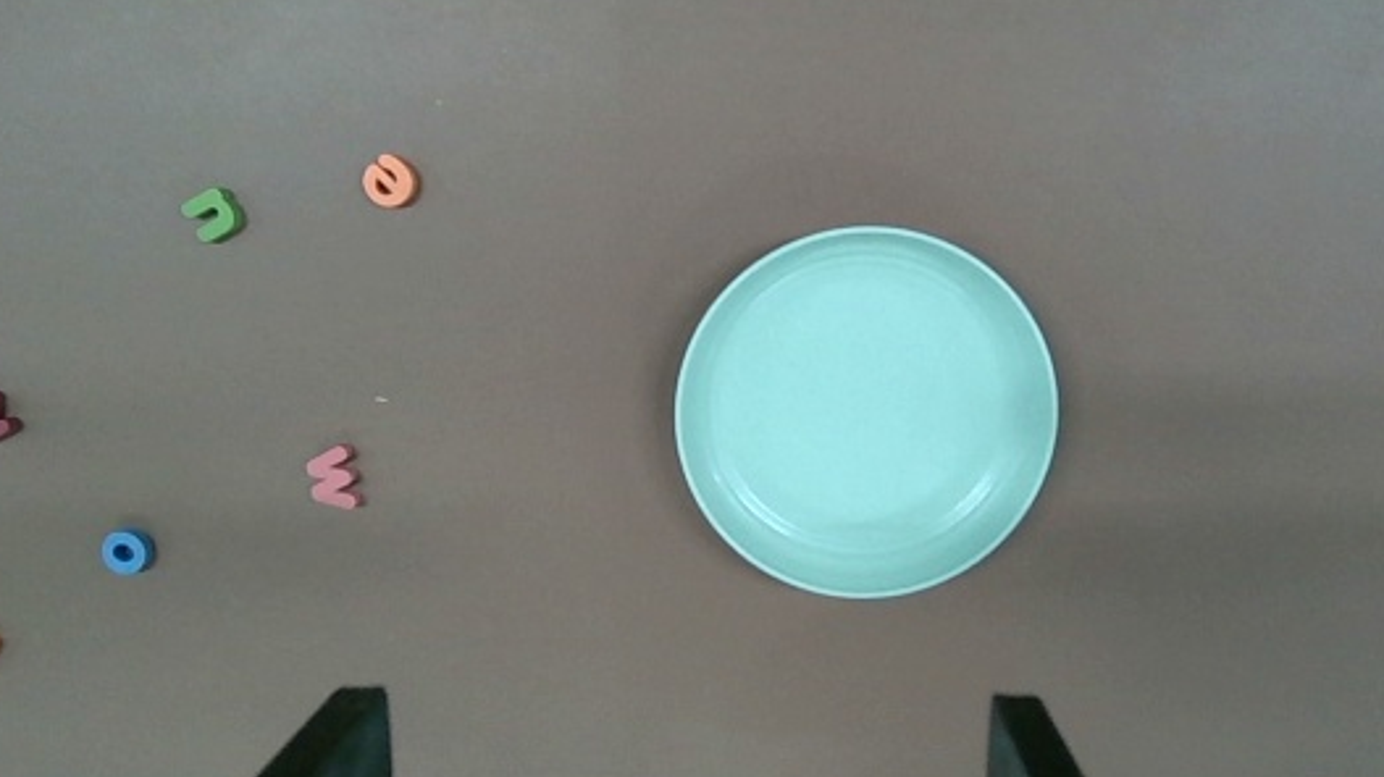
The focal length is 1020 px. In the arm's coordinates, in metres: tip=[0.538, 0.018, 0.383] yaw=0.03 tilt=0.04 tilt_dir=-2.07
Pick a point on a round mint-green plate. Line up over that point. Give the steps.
Round mint-green plate: pixel (867, 384)
Where the gripper would land: (754, 350)
Gap right in the picture ≈ 0.060 m
Gap up in the picture ≈ -0.020 m
Picture right, in the arm's axes = (cos(yaw), sin(yaw)) = (cos(0.03), sin(0.03)) = (1.000, 0.030)
Picture up, in the arm's axes = (-sin(yaw), cos(yaw)) = (-0.030, 1.000)
Move = gap right · picture right + gap up · picture up = 0.060 · (1.000, 0.030) + (-0.020) · (-0.030, 1.000) = (0.061, -0.018) m
Goal = tip + move = (0.538, 0.018) + (0.061, -0.018) = (0.599, 0.000) m
Length of the move = √(0.061² + (-0.018)²) = 0.064 m
Lined up before moving (within 0.02 m)? 0.064 ≥ 0.02, so no
